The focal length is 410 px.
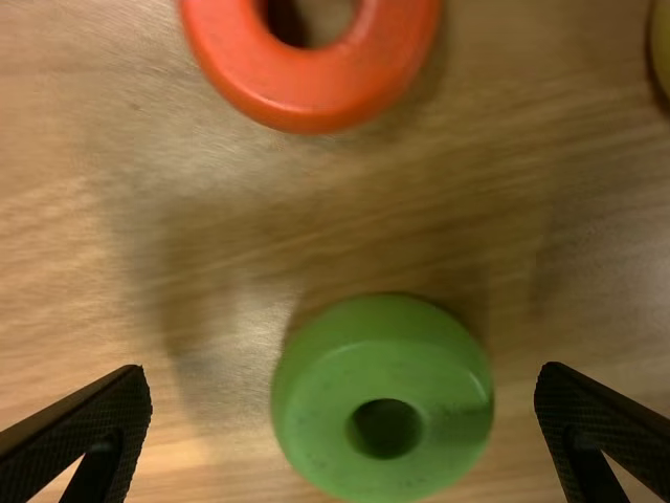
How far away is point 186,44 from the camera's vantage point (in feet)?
0.26

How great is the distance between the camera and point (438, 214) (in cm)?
9.4

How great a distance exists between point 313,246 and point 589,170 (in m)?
0.06

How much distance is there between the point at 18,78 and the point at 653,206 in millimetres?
141

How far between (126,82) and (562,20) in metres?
0.09

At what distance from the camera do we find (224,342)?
10.5 centimetres

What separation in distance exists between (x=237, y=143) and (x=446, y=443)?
8.2 cm

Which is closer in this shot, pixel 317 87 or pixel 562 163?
pixel 317 87

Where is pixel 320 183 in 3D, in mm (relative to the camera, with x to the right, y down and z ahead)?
(-4, -15, 91)

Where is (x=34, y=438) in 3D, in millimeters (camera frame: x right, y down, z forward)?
(-45, 28, 60)

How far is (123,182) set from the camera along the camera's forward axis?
9.0 centimetres

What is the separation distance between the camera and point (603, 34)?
0.08 m

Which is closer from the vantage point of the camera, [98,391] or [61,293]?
[98,391]

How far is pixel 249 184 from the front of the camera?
9.1 cm

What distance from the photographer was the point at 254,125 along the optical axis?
0.283 feet

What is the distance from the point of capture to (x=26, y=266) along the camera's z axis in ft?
0.32

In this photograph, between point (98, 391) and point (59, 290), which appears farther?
point (59, 290)
